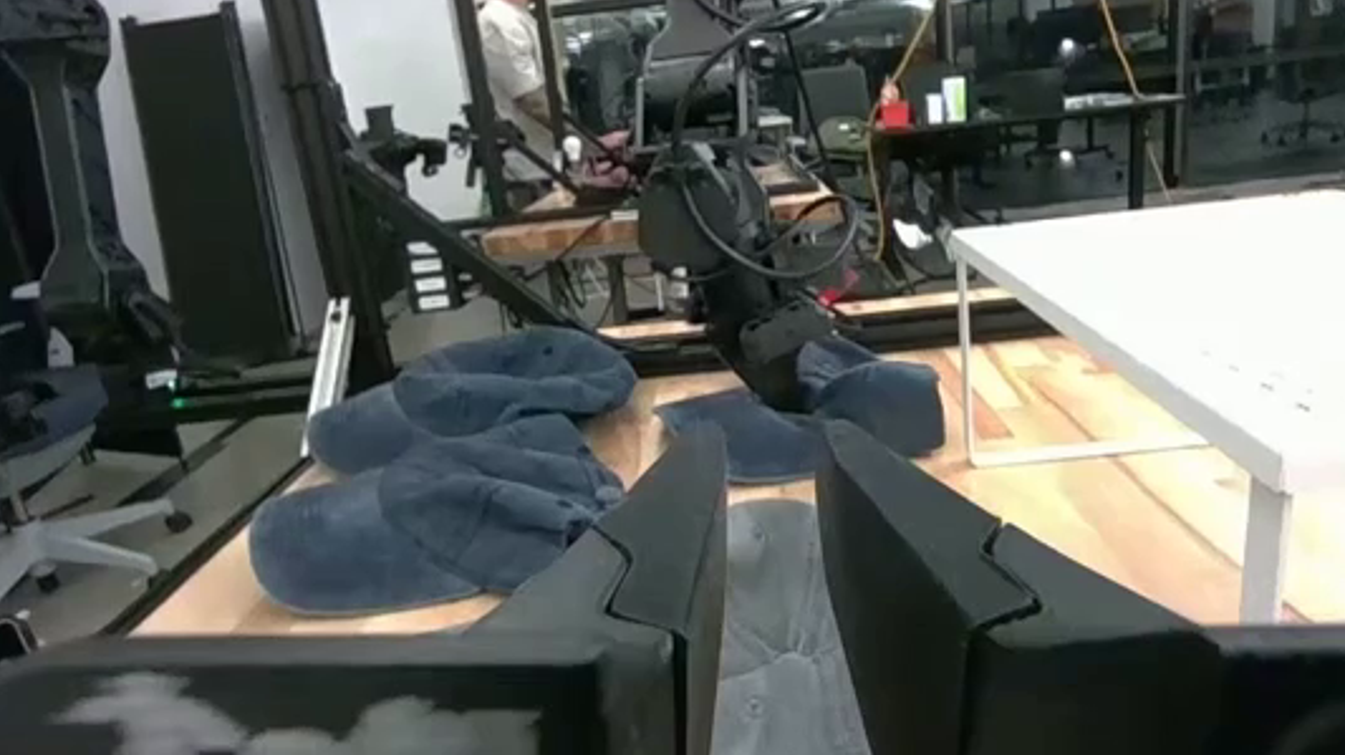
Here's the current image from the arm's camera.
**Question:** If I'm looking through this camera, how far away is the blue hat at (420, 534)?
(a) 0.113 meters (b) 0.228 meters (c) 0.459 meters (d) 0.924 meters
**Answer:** (c) 0.459 meters

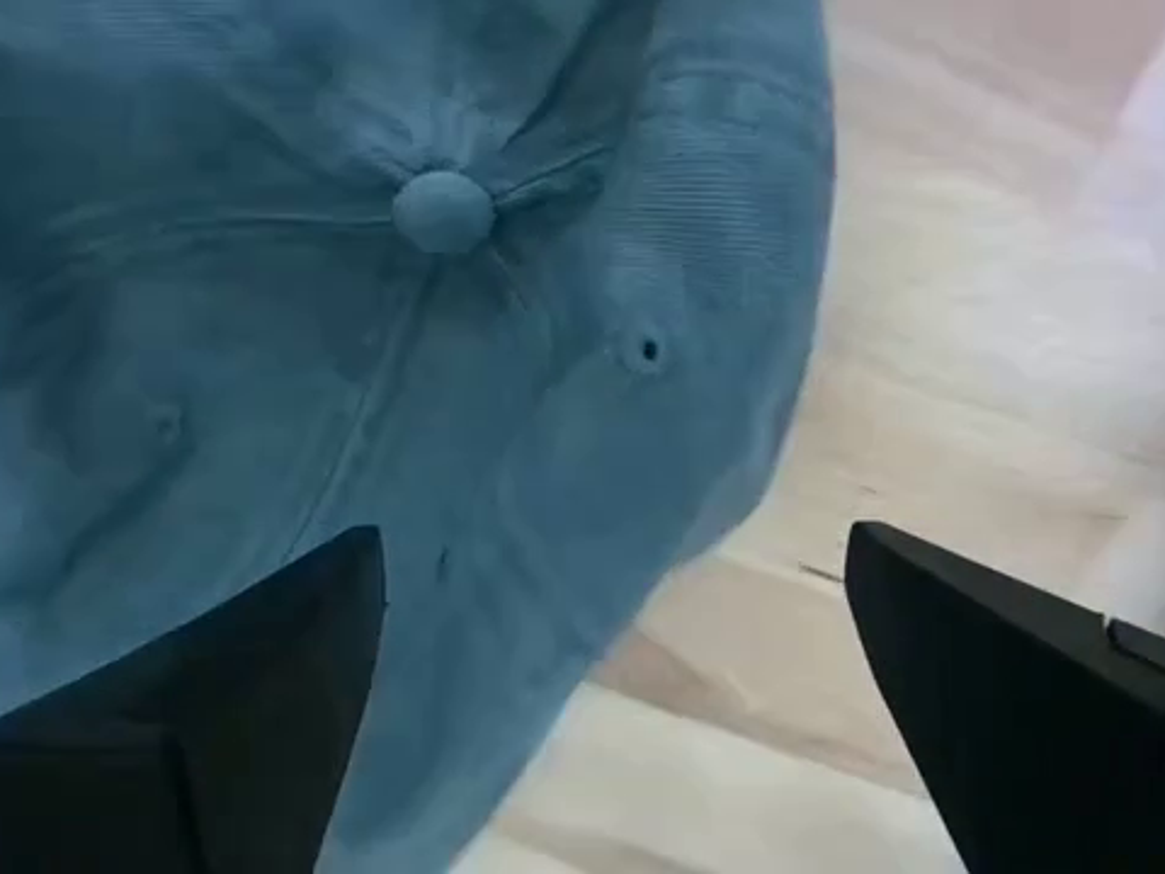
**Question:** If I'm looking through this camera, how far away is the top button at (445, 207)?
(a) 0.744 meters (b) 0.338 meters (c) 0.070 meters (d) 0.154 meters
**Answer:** (d) 0.154 meters

